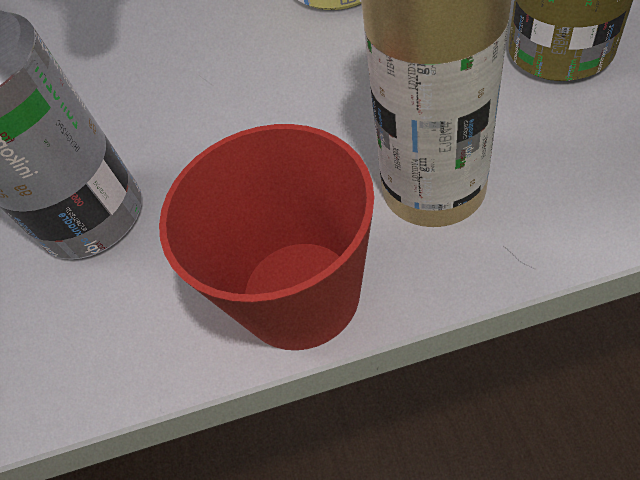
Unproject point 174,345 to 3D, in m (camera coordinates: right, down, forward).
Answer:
(-0.073, 0.053, 0.292)

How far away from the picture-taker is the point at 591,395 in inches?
34.53

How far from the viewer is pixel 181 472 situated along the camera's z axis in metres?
0.911

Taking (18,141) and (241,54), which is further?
(241,54)

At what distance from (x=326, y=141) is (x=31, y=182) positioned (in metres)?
0.143

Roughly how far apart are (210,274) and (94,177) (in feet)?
0.291

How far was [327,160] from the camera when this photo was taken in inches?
10.12

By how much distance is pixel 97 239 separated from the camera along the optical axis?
0.319 m

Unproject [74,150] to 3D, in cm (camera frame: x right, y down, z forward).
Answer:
(-11.9, -4.3, 28.0)

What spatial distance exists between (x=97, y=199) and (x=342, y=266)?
0.158m

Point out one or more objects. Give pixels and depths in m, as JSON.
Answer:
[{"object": "cup", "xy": [274, 231], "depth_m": 0.299}]

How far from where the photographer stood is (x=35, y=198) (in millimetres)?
282

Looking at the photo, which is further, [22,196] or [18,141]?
[22,196]

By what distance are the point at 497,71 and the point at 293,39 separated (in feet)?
0.698

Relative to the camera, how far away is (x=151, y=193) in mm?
352

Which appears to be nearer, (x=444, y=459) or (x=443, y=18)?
(x=443, y=18)

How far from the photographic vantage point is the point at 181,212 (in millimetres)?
249

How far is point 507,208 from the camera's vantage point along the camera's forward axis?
1.001 ft
